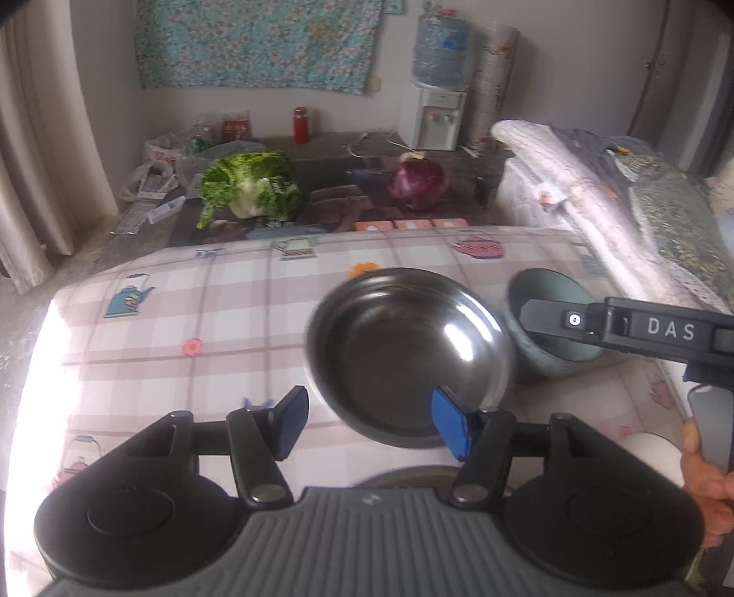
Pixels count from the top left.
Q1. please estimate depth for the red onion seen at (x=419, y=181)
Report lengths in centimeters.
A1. About 49.5 centimeters

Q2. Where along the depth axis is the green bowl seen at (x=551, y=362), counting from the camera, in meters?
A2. About 0.258 meters

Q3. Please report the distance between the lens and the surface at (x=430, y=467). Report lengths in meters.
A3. About 0.213 meters

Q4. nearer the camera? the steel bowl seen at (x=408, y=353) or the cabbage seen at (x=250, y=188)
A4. The steel bowl

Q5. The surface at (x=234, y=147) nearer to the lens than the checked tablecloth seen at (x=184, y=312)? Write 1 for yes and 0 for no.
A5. 0

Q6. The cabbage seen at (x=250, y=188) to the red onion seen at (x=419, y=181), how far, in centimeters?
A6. About 25.6 centimeters

